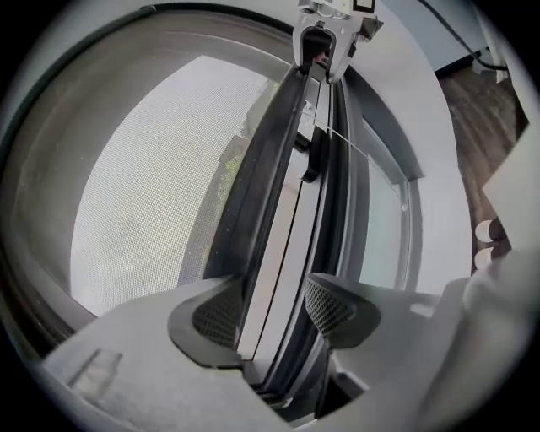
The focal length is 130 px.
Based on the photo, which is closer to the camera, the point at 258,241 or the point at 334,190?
the point at 258,241

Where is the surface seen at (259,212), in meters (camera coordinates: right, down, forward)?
(-0.010, 0.000, 0.110)

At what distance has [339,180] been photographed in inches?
6.46

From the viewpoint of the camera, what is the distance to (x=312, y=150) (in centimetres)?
18.3

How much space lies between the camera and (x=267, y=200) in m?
0.113

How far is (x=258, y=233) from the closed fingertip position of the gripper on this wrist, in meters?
0.040

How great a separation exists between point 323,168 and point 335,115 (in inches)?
5.29

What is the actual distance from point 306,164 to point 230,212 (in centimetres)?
13.6

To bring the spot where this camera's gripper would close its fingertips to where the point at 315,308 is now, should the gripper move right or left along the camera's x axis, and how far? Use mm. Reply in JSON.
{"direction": "right", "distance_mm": 32}

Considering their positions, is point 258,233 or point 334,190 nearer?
point 258,233

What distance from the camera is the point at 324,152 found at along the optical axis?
0.594ft

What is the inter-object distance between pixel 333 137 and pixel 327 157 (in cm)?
4.5

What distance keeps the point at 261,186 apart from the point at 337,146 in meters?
0.157

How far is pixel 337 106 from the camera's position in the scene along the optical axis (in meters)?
0.204

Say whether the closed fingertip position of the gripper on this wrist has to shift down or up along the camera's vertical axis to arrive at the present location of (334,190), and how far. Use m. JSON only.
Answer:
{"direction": "up", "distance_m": 0.083}

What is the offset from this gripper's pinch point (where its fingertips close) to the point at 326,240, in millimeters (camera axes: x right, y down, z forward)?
(60, -18, 36)

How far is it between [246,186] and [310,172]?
0.111 m

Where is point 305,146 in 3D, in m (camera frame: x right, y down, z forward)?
(0.055, -0.105, 0.187)

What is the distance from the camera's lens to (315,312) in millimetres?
97

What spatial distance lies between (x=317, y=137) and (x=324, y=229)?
6.04 inches

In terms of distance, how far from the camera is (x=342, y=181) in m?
0.162

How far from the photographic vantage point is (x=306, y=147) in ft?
0.616

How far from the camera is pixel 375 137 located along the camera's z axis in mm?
472

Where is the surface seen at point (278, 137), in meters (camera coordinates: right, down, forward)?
(0.007, -0.076, 0.120)
